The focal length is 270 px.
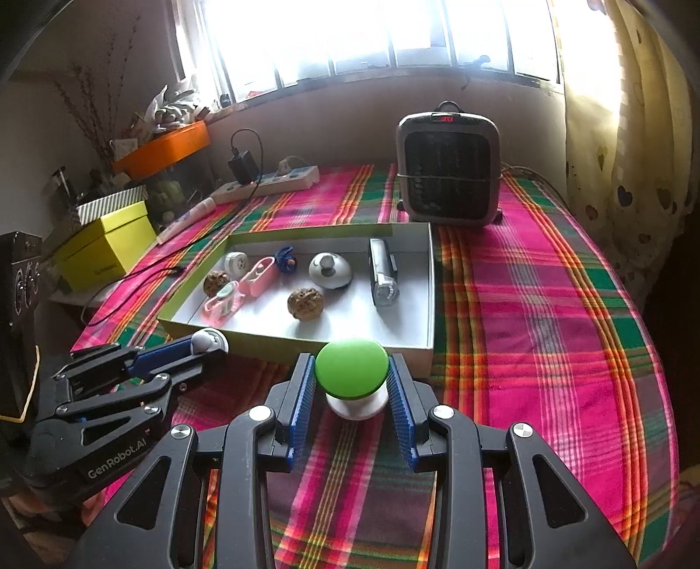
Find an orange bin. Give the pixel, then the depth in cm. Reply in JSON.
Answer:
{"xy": [161, 147], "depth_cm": 44.0}

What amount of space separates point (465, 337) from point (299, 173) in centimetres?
44.5

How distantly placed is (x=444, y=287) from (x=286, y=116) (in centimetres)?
57.6

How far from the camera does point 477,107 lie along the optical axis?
434 millimetres

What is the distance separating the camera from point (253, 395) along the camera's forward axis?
18.1 centimetres

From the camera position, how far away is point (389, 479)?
0.13 meters

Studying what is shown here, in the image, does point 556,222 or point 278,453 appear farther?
point 556,222

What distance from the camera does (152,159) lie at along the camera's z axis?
1.481 feet

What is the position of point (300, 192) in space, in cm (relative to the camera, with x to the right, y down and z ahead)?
(-8.8, -18.9, 47.2)

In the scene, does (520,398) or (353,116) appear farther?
(353,116)

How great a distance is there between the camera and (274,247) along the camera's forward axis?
1.008ft

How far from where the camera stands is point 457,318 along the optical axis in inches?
7.93

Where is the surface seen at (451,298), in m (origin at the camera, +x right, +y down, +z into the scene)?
(0.089, 0.004, 0.218)

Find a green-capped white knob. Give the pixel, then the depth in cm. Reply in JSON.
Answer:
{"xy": [352, 370], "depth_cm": 11.4}

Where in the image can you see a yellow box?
(106, 245)

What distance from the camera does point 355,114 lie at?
511 millimetres

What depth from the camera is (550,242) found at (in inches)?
9.95

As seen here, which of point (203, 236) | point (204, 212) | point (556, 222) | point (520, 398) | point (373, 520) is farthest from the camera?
point (204, 212)

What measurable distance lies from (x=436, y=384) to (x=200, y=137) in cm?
73.4

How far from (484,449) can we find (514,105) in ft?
2.19
